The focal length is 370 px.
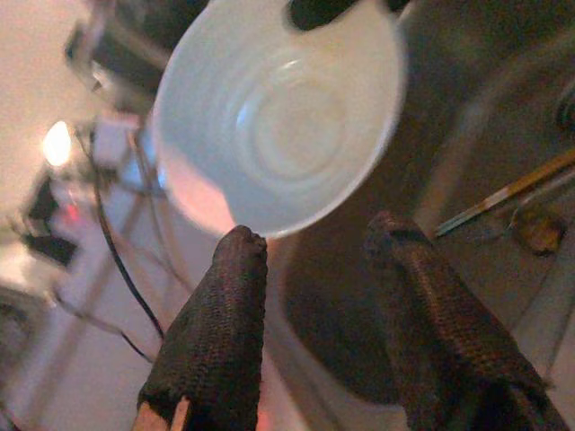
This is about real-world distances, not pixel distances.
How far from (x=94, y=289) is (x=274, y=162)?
393mm

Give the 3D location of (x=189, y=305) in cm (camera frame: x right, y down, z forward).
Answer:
(-1.9, 1.6, 7.0)

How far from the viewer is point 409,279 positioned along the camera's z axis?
7.4 cm

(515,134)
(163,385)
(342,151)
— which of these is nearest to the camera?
(163,385)

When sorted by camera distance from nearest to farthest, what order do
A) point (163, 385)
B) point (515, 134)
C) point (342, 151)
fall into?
point (163, 385) → point (342, 151) → point (515, 134)

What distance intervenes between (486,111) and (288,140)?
0.411 metres

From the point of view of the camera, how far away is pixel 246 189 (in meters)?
0.235

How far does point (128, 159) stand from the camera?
493mm

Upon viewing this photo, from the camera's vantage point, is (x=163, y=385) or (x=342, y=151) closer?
(x=163, y=385)

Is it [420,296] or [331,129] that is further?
[331,129]

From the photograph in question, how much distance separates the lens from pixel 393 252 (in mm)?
83

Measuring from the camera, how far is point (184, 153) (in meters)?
0.242

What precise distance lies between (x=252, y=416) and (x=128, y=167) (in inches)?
19.38

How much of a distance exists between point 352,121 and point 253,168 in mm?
73

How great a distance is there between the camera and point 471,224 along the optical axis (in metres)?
0.463

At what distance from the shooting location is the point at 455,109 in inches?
21.04

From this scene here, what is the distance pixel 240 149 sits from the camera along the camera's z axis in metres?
0.251

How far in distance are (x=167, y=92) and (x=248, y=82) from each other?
0.181 ft

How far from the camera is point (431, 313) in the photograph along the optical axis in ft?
0.215

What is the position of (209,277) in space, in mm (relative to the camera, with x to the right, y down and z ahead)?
(-17, 12, 77)

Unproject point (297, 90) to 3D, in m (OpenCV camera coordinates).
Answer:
(0.005, -0.086, 0.241)

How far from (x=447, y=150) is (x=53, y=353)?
624 millimetres

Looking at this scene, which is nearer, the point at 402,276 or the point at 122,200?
the point at 402,276
